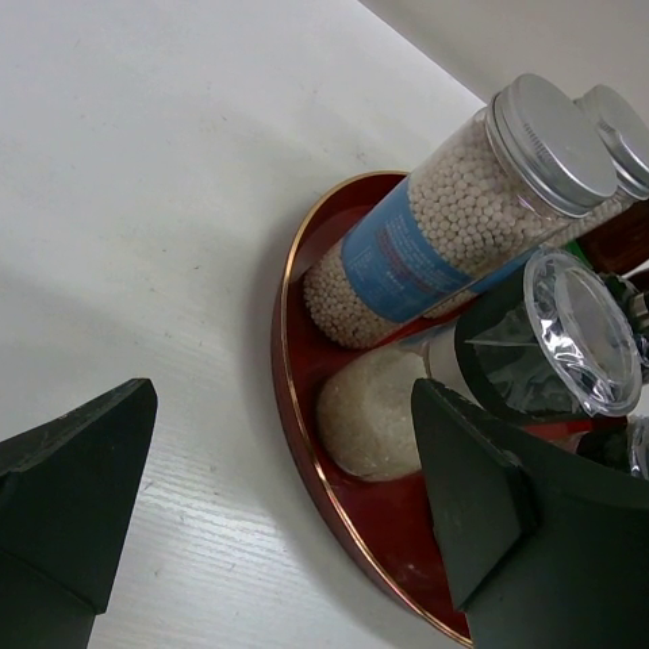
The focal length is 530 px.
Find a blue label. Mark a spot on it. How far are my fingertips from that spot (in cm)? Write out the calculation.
Where the fingertips would meet: pixel (281, 390), depth ≈ 14.9 cm
Blue label: pixel (396, 273), depth ≈ 24.0 cm
Forward = object depth − fingertip depth = 24.0 − 14.9 = 9.1 cm
Right of the fingertips ≈ 4.9 cm
Down from the fingertips ≈ -4.3 cm
Straight-line distance = √(forward² + right² + down²) = √(9.1² + 4.9² + (-4.3)²) = 11.2 cm
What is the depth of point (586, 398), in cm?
16.4
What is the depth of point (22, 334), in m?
0.210
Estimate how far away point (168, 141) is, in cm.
29.4
